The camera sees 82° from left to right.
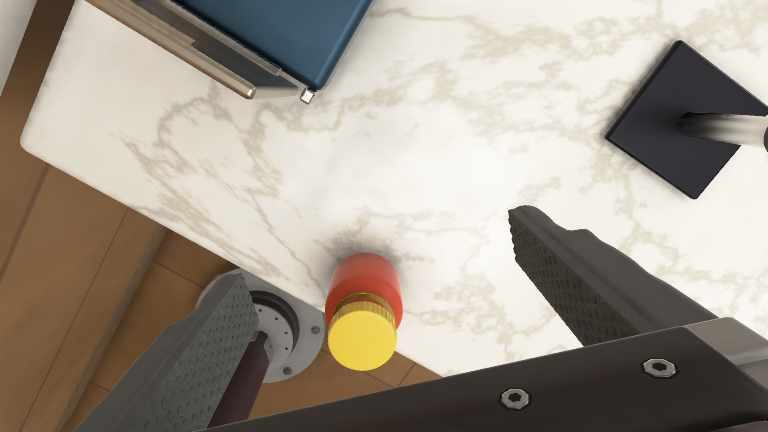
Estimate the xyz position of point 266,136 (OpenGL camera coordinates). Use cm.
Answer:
(-9.7, 6.6, -36.7)

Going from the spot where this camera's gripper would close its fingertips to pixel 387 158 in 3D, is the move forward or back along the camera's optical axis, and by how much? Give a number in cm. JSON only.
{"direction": "forward", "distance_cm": 18.9}

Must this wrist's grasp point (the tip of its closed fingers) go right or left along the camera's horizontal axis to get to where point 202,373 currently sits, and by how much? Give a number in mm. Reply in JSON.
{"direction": "left", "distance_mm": 53}

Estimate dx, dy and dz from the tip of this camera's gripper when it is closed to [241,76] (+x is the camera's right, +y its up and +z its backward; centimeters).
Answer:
(-6.5, 8.6, -2.3)

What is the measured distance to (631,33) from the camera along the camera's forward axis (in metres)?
0.349

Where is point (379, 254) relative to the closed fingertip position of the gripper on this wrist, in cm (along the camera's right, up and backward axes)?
(-0.2, -1.3, -21.3)

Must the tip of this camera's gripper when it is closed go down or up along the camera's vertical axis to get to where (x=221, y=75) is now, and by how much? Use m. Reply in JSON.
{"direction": "up", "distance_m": 0.086}

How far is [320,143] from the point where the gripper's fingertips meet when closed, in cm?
20.8

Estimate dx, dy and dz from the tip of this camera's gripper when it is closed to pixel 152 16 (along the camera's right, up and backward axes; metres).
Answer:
(-0.102, 0.111, -0.015)

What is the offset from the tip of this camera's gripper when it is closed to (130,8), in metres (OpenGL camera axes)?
(-0.111, 0.114, -0.013)

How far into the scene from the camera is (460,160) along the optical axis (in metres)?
0.375

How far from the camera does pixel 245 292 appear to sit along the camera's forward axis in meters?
0.182

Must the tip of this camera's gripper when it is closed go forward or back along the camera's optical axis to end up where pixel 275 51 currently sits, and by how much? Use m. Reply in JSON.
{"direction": "forward", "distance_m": 0.115}

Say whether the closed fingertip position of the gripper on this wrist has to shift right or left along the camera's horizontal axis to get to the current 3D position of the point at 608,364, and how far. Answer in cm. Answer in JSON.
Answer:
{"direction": "right", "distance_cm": 3.5}

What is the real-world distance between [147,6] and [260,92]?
3.36 inches

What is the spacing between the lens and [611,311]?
9.9 centimetres

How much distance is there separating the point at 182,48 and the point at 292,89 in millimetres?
100

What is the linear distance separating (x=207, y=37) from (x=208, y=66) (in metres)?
0.079

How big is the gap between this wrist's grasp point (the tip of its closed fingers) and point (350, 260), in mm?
198

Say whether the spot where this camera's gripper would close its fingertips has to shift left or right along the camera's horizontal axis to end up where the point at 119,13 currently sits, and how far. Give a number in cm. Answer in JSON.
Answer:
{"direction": "left", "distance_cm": 11.5}
